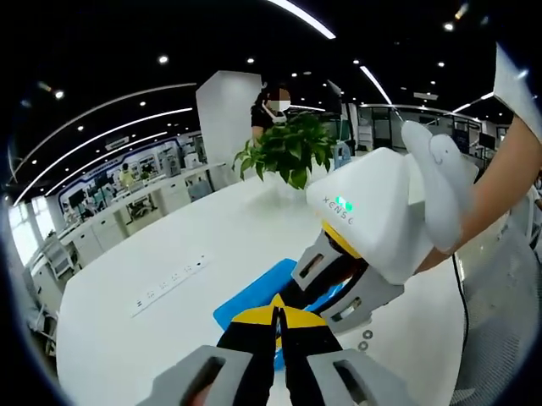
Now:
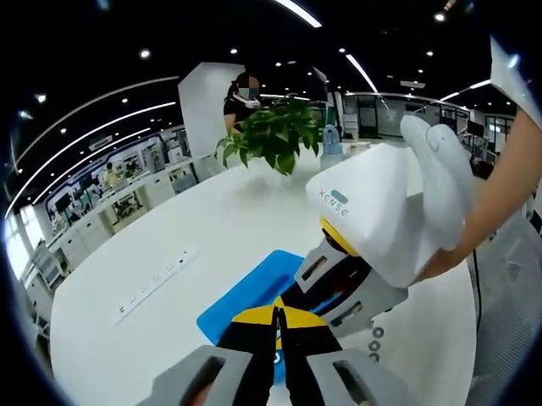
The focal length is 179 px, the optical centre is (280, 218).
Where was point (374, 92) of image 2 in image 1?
[388, 104]
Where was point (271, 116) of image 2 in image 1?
[286, 133]
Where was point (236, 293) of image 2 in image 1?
[249, 292]
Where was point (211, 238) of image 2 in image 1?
[227, 245]
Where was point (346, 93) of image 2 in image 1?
[361, 105]
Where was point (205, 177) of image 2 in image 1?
[220, 185]
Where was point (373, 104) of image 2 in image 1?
[388, 116]
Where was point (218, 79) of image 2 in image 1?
[236, 88]
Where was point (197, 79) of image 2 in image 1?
[214, 87]
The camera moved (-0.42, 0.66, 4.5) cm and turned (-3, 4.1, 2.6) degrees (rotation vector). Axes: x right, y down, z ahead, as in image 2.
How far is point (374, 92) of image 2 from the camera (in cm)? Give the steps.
Same point in image 1: (388, 104)
Lens distortion: too large to triangulate
Depth ~ 398.3 cm
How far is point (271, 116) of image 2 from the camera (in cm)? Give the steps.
Same point in image 1: (286, 133)
Lens distortion: too large to triangulate
Depth ~ 52.6 cm
